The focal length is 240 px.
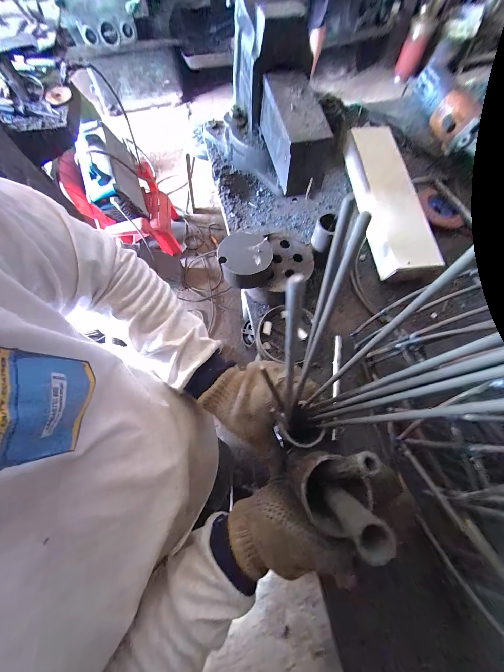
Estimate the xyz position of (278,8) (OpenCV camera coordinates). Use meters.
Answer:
(0.036, -0.436, 0.322)

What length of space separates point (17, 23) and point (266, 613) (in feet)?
5.696

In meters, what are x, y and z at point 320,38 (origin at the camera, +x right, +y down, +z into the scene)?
(0.441, -1.921, 1.557)

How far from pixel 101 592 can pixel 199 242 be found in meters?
1.567

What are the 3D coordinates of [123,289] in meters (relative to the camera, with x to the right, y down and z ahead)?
(-0.137, -0.050, 0.259)

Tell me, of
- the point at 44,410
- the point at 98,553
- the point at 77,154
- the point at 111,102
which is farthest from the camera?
the point at 111,102

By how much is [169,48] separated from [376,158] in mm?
2223

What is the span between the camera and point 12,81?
27.40 inches

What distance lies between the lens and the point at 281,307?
364mm

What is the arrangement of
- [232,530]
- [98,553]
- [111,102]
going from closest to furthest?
[98,553]
[232,530]
[111,102]

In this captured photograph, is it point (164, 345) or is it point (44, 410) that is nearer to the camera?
point (44, 410)

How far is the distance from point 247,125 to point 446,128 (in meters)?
0.376

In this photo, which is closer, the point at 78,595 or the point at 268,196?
the point at 78,595

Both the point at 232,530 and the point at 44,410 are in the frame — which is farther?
the point at 232,530

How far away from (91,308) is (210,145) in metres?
0.445

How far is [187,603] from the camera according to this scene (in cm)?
21.4

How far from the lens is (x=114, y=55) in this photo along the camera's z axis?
1.671 m

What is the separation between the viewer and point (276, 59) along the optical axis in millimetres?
362

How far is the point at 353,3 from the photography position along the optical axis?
1493 millimetres

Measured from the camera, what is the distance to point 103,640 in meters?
0.174

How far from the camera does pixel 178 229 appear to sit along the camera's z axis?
1586 millimetres

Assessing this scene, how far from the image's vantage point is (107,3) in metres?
1.339

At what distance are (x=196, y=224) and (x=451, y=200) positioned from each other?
145.3cm
